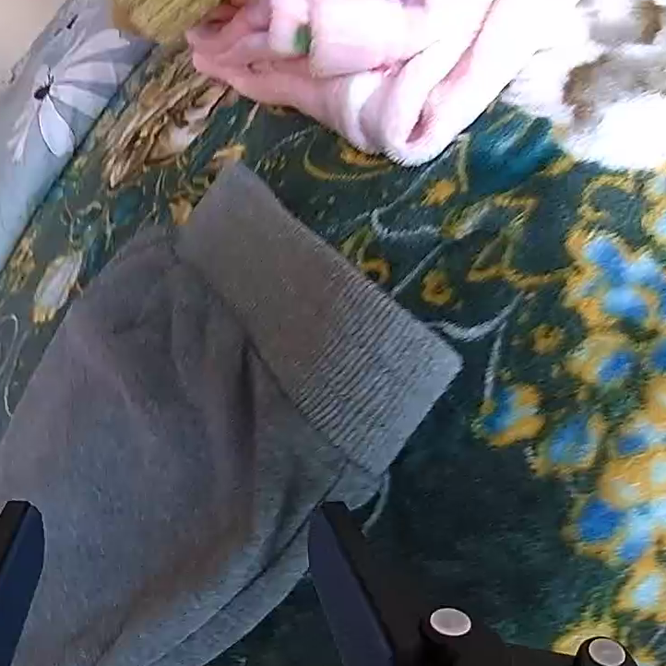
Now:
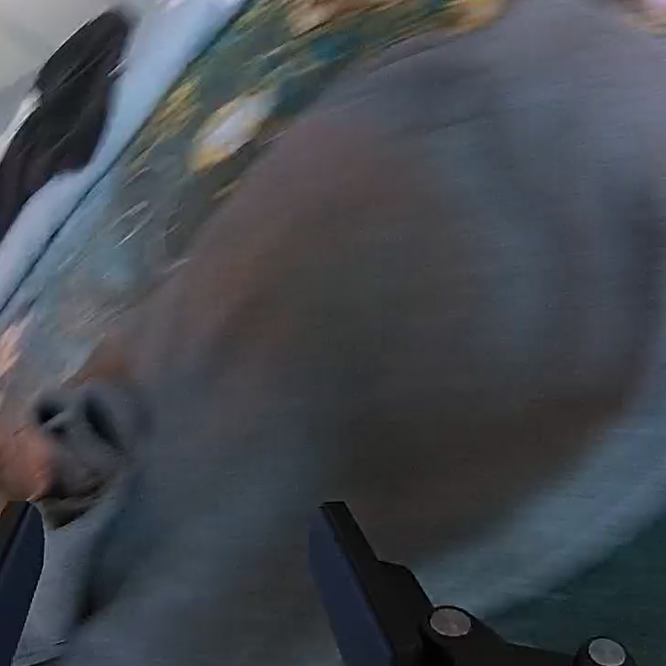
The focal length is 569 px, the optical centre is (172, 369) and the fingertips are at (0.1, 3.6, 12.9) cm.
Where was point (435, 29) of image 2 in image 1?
[198, 188]
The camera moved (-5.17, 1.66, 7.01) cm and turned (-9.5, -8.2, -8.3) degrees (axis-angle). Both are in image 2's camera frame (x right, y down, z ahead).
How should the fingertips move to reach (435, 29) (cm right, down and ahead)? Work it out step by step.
In image 1: (198, 188)
Lens distortion: too large to triangulate
Depth ≈ 21.6 cm
Right of the camera ≈ 12.7 cm
Down from the camera ≈ -16.4 cm
Offset = (right, down, depth) − fingertips = (12.7, -16.4, 21.6) − (0.1, 3.6, 12.9) = (12.6, -20.0, 8.7) cm
If I closed now, would that point be between the fingertips? no
